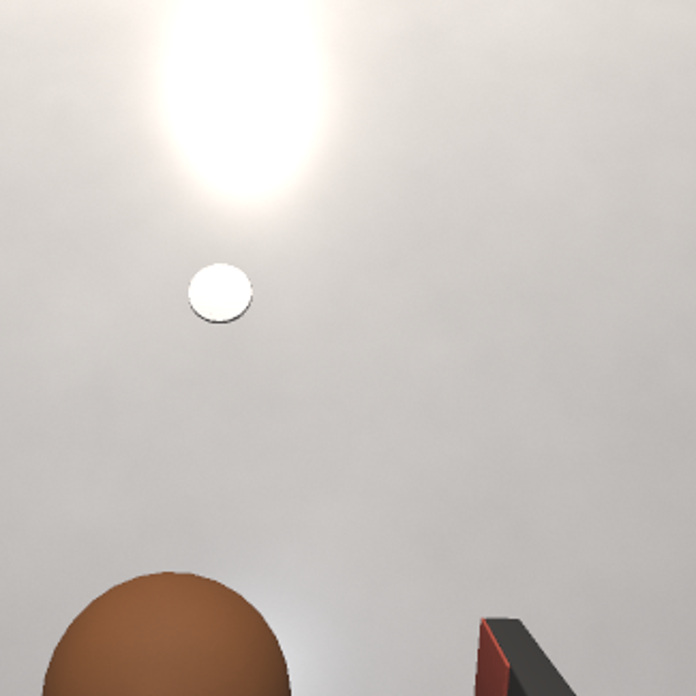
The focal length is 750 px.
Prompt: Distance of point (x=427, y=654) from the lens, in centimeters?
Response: 19.8 centimeters

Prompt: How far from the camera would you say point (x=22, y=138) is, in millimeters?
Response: 253 millimeters

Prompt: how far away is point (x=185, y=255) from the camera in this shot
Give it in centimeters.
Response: 24.0 centimeters

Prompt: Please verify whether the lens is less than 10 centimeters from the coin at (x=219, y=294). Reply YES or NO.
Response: NO

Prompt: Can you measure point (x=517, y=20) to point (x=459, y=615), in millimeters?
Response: 209 millimeters

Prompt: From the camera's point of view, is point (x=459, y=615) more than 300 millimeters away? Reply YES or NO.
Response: NO

